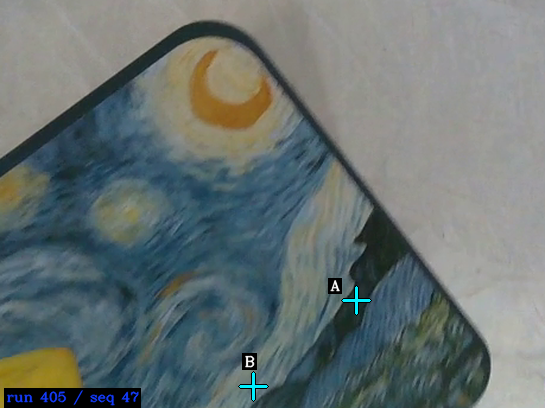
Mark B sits 123 millimeters from the camera.
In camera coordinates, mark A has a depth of 127 millimeters.
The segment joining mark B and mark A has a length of 35 millimeters.
